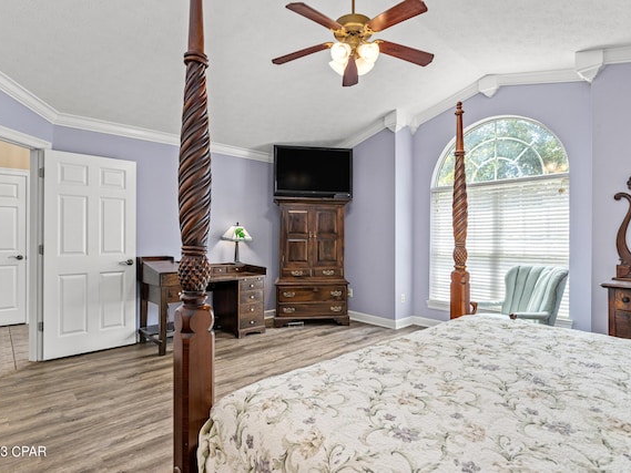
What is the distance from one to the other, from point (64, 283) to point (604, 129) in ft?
16.2

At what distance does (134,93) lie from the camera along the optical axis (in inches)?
142

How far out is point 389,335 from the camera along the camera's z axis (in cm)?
461

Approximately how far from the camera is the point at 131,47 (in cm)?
297

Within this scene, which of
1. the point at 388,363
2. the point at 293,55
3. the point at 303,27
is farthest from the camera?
the point at 303,27

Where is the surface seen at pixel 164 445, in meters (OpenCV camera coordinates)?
(-0.84, 1.17, 2.21)

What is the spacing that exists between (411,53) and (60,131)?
334 cm

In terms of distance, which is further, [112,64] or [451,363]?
[112,64]

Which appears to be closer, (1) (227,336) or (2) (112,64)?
(2) (112,64)

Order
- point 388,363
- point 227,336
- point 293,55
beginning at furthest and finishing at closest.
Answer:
point 227,336
point 293,55
point 388,363

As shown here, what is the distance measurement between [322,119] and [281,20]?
1786mm

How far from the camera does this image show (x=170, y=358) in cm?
371

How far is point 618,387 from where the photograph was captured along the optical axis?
1243 millimetres

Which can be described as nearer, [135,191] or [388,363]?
[388,363]

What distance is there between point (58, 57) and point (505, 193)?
4.32m

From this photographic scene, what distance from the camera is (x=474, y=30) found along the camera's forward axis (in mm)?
3237

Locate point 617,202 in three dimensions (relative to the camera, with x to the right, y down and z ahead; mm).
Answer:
(2490, -284, 3210)

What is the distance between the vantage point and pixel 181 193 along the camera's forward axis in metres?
1.40

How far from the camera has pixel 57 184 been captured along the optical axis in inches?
143

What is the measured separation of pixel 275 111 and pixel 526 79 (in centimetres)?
268

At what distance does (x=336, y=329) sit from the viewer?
4.85 metres

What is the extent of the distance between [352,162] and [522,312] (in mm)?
2853

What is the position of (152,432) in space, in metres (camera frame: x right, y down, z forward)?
(-0.97, 1.17, 2.36)
